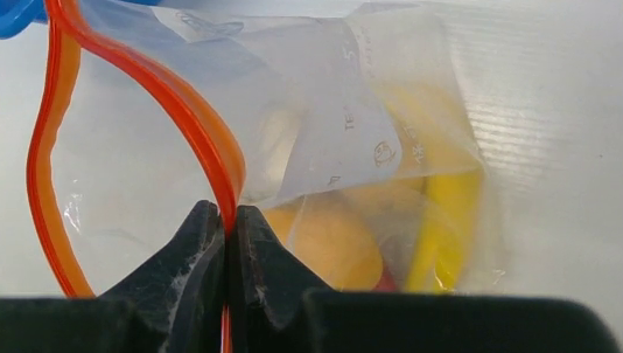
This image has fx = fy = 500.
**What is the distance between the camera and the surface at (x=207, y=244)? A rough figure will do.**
4 inches

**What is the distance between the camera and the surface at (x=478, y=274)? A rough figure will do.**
13 inches

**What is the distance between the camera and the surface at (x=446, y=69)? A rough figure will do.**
14 inches

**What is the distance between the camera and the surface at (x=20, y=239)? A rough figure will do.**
19 inches

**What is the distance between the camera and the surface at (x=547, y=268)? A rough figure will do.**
13 inches

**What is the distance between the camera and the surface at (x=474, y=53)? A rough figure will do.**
14 inches

